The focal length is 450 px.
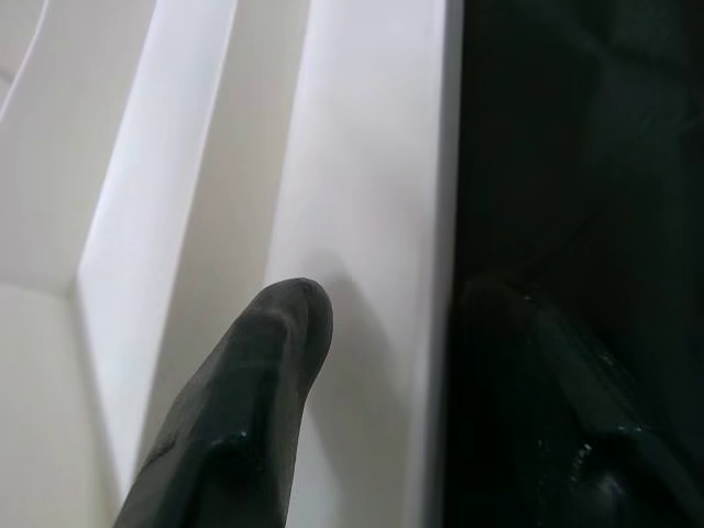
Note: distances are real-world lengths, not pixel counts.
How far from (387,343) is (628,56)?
92 mm

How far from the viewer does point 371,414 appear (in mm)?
97

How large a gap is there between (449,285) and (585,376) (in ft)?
0.143

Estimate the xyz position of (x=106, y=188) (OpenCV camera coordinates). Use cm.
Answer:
(-11.6, -3.5, 20.6)

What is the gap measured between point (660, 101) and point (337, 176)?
8.3cm

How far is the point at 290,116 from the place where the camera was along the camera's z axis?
0.507ft

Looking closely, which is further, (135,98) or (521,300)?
(135,98)

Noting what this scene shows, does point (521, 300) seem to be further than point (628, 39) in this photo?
No

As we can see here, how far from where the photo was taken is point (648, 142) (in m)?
0.100

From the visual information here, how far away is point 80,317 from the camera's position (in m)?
0.178

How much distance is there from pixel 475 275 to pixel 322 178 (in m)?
0.058

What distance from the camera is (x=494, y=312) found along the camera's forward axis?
8.0 cm

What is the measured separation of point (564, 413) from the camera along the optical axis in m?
0.061

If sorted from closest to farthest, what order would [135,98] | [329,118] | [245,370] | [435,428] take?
1. [245,370]
2. [435,428]
3. [329,118]
4. [135,98]

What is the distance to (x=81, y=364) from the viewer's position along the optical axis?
163 mm

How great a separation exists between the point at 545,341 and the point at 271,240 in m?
0.092

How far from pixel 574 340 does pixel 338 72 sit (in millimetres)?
121

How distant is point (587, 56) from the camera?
11.5 cm

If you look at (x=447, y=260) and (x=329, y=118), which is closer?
(x=447, y=260)

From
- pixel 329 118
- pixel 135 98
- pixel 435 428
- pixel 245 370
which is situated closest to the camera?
pixel 245 370

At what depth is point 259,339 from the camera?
0.068 m

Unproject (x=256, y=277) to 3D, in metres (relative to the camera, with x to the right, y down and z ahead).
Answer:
(-0.030, 0.004, 0.135)

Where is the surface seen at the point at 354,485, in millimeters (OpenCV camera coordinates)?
(-1, 46, 92)
